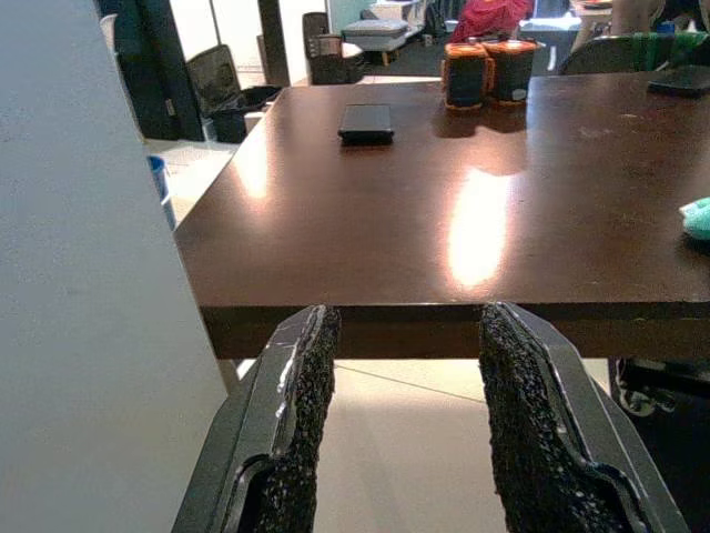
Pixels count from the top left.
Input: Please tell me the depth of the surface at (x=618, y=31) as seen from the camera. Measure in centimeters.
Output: 130 centimeters
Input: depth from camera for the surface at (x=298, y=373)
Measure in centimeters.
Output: 8 centimeters
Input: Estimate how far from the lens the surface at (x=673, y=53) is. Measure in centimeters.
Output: 102 centimeters
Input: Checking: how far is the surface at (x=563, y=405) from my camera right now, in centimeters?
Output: 7 centimeters
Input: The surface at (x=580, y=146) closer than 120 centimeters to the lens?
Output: yes
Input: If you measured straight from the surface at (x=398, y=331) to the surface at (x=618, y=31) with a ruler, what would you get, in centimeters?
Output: 140 centimeters
